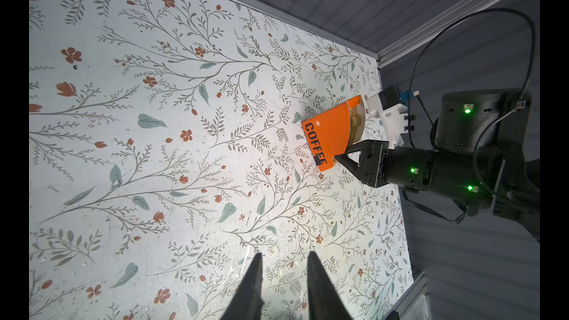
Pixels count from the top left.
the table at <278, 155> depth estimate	35 cm.
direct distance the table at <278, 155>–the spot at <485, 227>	61 cm.
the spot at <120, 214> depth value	22 cm.
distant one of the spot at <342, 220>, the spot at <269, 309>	The spot at <342, 220>.
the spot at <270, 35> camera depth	37 cm.
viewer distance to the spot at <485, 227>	49 cm.
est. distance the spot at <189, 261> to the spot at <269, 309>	16 cm.
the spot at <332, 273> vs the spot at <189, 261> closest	The spot at <189, 261>.
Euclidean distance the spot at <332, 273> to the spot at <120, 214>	39 cm.
